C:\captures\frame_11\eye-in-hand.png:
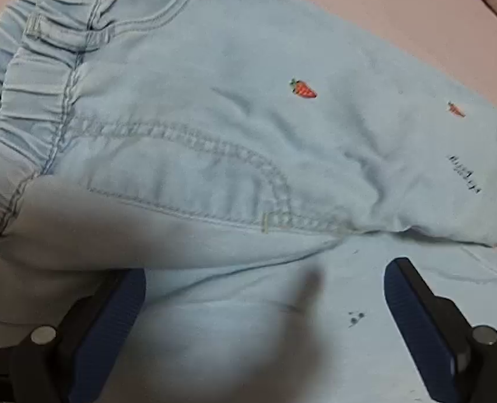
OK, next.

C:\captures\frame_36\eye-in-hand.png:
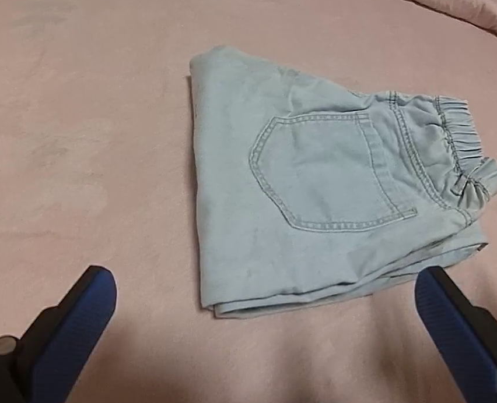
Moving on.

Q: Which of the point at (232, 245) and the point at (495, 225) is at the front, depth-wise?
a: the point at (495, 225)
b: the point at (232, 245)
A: b
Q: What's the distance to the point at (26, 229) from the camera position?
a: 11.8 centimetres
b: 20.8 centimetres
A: b
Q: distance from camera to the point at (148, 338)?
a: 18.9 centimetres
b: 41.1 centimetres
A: a
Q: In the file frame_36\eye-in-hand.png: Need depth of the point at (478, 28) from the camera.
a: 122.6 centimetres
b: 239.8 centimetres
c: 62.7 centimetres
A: c
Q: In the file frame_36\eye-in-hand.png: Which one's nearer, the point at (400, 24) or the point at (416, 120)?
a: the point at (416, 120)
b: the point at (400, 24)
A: a
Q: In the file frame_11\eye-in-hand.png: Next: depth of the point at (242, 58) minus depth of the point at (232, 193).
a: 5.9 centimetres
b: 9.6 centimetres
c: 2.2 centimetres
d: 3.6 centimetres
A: d
